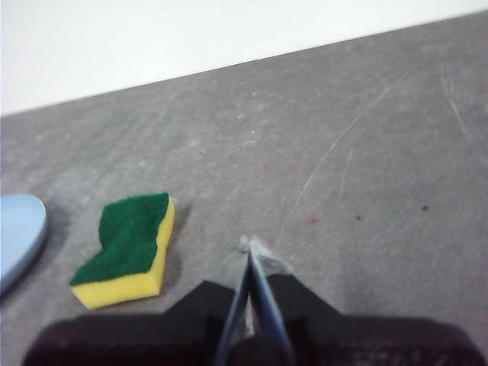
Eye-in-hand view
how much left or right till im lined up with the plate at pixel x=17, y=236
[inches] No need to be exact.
left: 10 inches
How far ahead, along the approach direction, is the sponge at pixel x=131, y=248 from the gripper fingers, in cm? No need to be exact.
13 centimeters
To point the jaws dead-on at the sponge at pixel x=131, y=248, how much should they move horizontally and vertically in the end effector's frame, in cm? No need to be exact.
left: 10 centimeters, then down: 8 centimeters
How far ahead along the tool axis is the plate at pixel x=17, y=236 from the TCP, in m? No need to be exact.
0.22 meters
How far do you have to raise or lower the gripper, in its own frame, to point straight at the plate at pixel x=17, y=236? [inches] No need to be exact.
down: 5 inches
